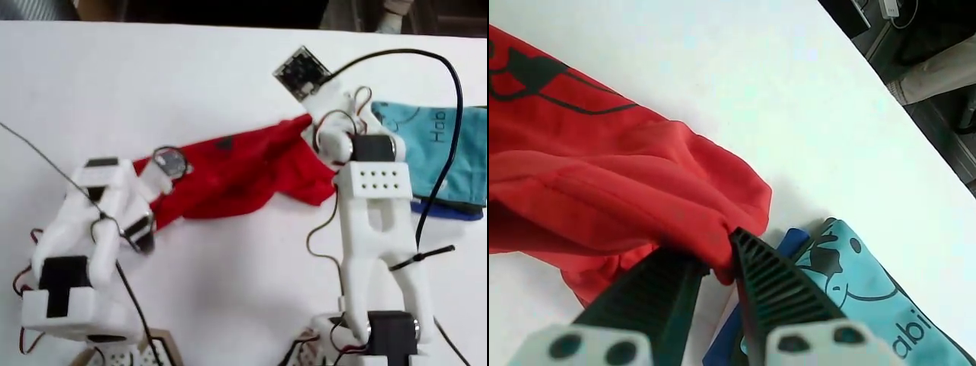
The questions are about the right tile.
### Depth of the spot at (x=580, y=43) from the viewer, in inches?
9.2

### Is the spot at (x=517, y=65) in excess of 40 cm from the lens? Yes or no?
no

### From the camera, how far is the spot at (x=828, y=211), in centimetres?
30.8

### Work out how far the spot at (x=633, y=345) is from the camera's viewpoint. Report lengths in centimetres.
7.3

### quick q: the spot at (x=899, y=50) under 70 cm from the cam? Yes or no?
no

